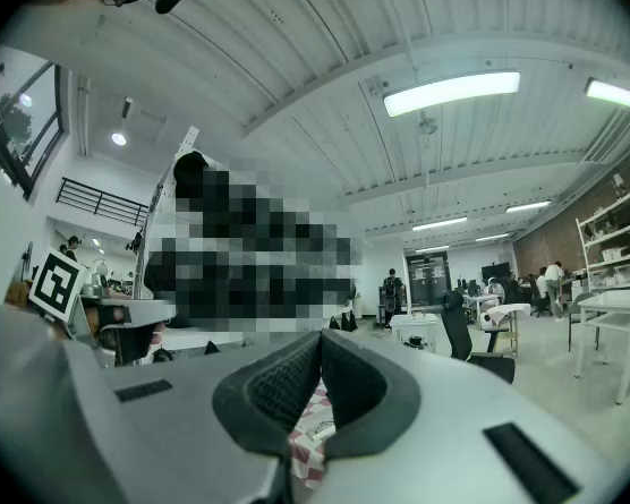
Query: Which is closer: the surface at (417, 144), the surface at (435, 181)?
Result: the surface at (417, 144)
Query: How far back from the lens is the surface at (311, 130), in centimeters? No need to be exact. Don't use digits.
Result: one hundred sixty-three centimetres
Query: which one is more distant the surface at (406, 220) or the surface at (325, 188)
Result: the surface at (406, 220)
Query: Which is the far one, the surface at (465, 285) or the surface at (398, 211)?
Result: the surface at (465, 285)
